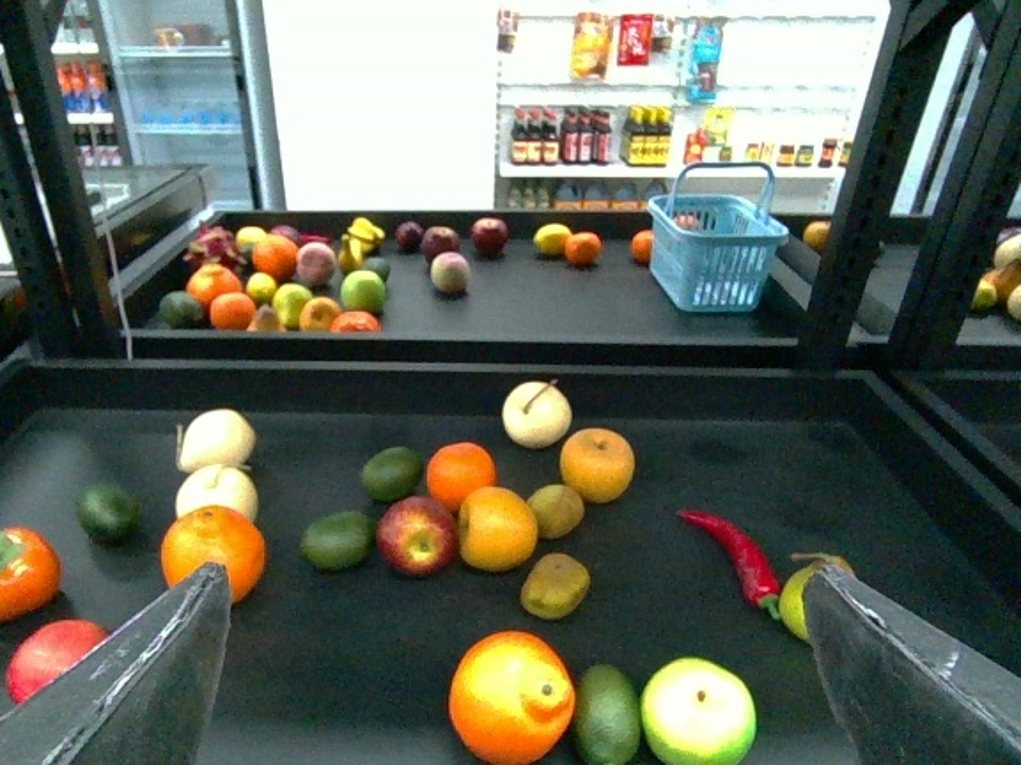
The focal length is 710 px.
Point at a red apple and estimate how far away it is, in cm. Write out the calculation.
Position in the image: (419, 537)
Endpoints: (376, 536), (456, 536)
Size in the image = 456 − 376 = 80 px
Physical size ≈ 7.9 cm
Depth = focal length × physical size / size in the image = 710 × 7.9 / 80 = 70.1 cm
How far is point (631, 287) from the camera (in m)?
1.461
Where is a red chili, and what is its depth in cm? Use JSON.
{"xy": [734, 548], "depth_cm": 72.9}
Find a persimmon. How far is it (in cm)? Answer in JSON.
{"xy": [4, 571], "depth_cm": 63.7}
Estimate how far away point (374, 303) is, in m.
1.349
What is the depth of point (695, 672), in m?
0.538
